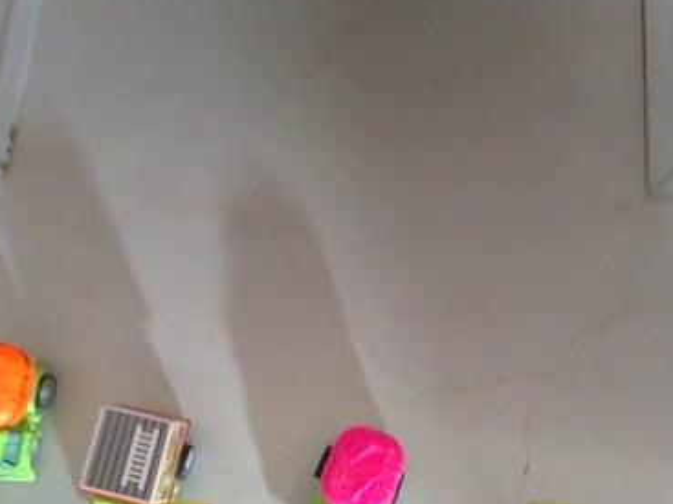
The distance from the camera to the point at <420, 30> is 322 mm.
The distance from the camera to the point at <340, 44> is 322 mm.
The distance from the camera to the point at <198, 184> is 306 mm.
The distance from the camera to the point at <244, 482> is 270 mm.
